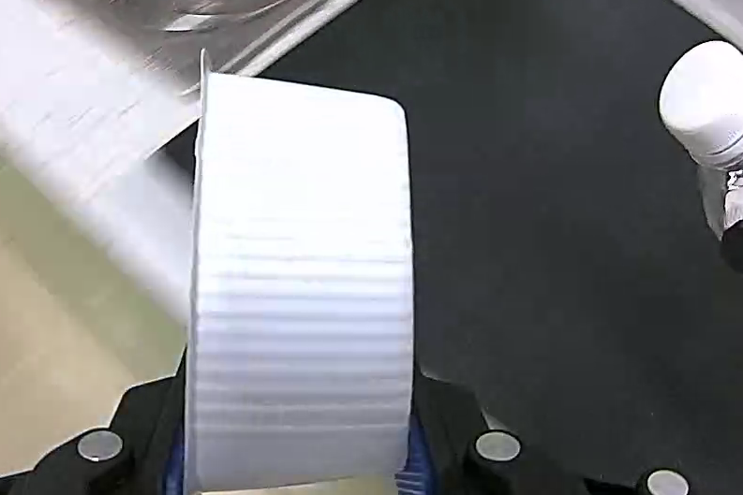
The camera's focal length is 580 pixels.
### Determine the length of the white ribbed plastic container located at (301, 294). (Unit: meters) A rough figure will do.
It's about 0.07 meters long.

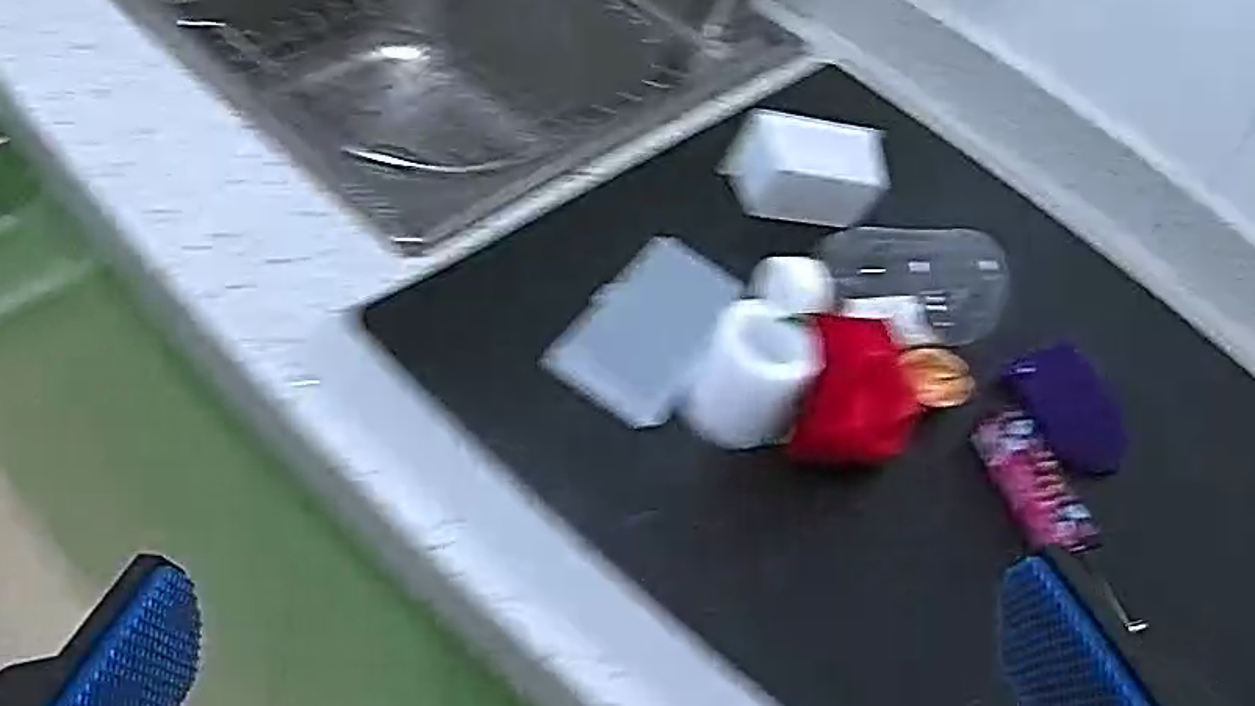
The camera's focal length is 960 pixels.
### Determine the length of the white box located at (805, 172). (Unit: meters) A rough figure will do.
It's about 0.09 meters long.

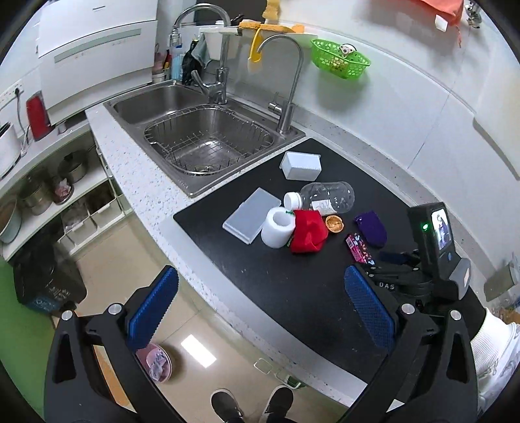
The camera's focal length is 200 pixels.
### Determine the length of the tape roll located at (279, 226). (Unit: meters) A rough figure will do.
It's about 0.06 meters long.

